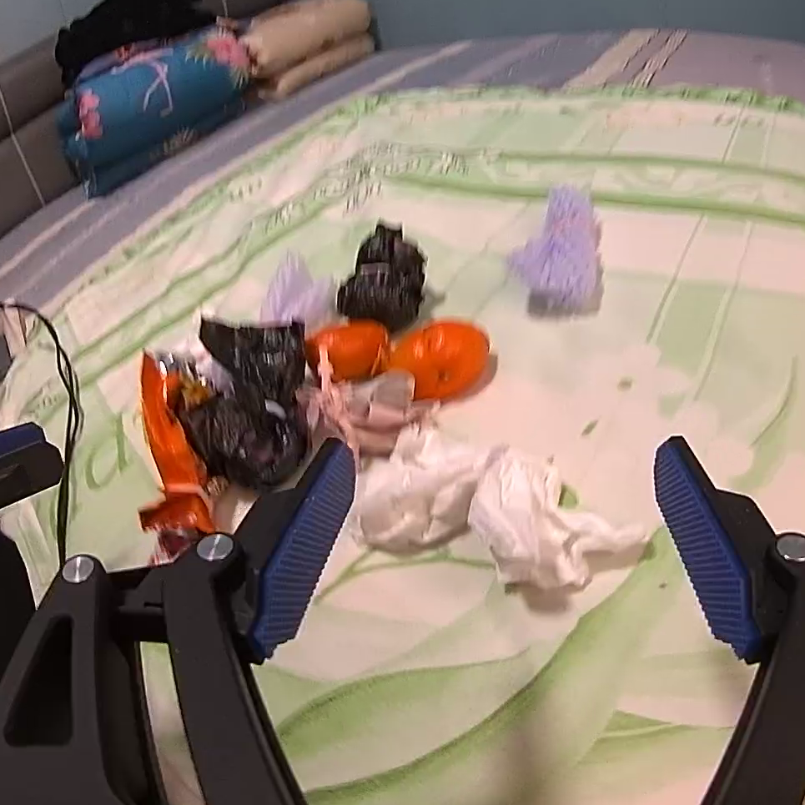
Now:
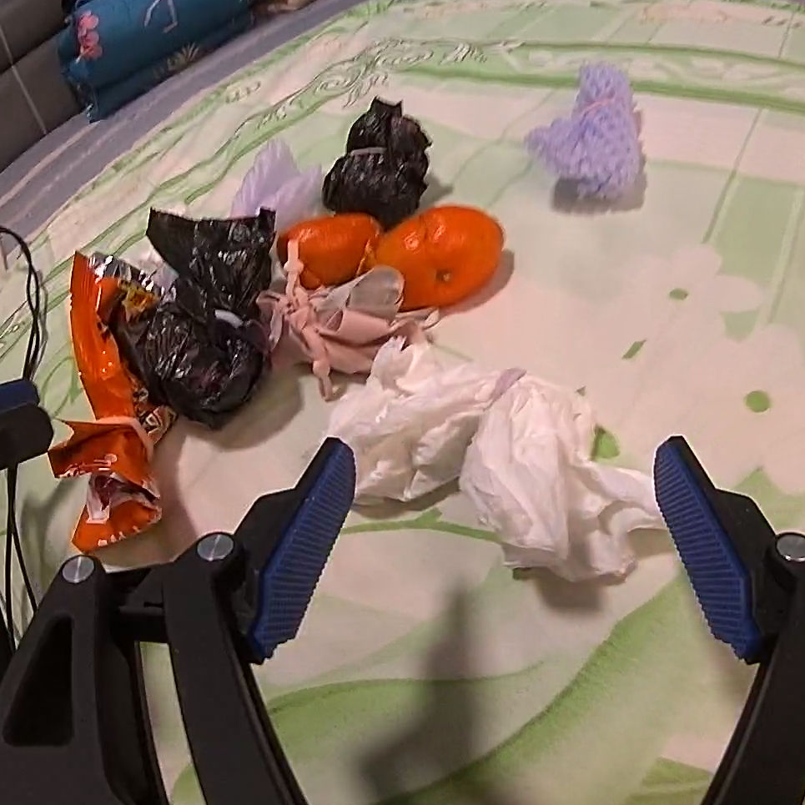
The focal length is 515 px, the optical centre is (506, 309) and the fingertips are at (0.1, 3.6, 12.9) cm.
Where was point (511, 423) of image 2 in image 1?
[500, 481]
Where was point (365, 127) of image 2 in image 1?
[372, 249]
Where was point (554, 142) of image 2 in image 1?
[527, 262]
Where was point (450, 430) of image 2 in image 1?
[456, 490]
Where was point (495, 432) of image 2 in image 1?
[489, 488]
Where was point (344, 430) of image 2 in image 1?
[379, 493]
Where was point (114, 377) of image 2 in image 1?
[182, 454]
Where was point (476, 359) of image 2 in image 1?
[472, 439]
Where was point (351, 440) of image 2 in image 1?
[386, 498]
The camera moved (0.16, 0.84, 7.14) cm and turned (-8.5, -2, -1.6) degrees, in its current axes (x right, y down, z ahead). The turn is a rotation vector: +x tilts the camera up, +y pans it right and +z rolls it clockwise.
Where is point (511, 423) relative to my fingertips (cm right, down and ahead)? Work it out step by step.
Same point in image 1: (500, 481)
Lens distortion: too large to triangulate
Depth by eye ≈ 14.2 cm
Right of the camera = (x - centre x) × depth / focal length = (511 - 506) × 14.2 / 515 = 0.1 cm
Down from the camera = (y - centre y) × depth / focal length = (423 - 309) × 14.2 / 515 = 3.1 cm
Offset = (right, down, depth) - fingertips = (0.1, 3.1, 14.2) - (0.1, 3.6, 12.9) = (0.0, -0.5, 1.3) cm
Would the fingertips close on that exact spot? maybe
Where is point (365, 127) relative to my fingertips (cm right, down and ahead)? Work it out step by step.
Same point in image 1: (372, 249)
Lens distortion: too large to triangulate
Depth by eye ≈ 29.8 cm
Right of the camera ≈ -8.8 cm
Down from the camera ≈ -11.4 cm
Offset = (right, down, depth) - fingertips = (-8.8, -11.4, 29.8) - (0.1, 3.6, 12.9) = (-8.9, -15.0, 16.9) cm
Would the fingertips close on that exact spot? no
